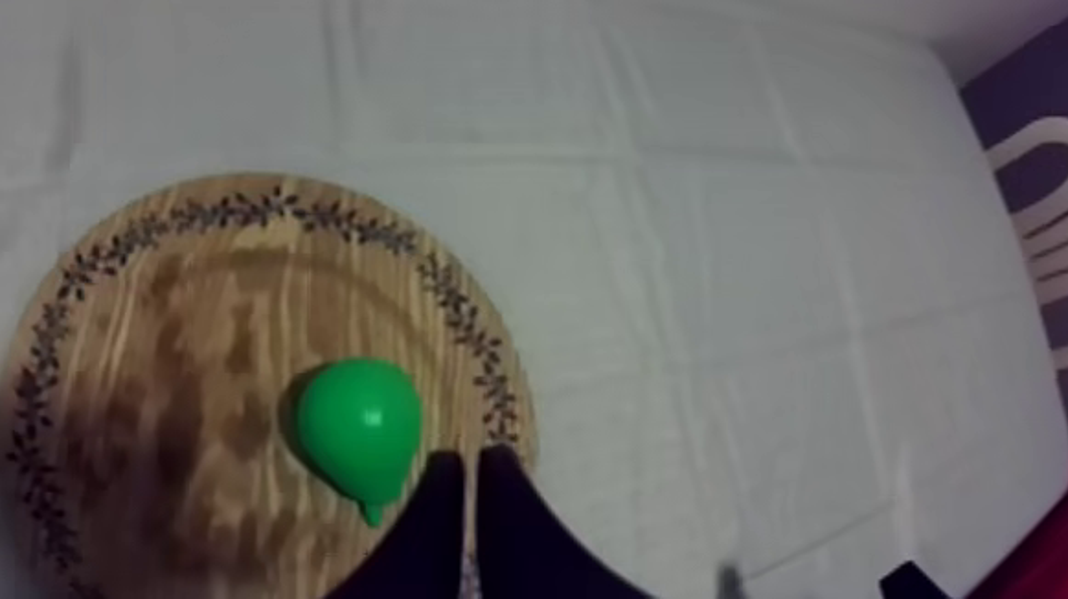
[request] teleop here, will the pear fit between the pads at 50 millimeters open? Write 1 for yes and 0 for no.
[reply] 0
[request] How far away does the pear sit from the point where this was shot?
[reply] 394 millimeters.
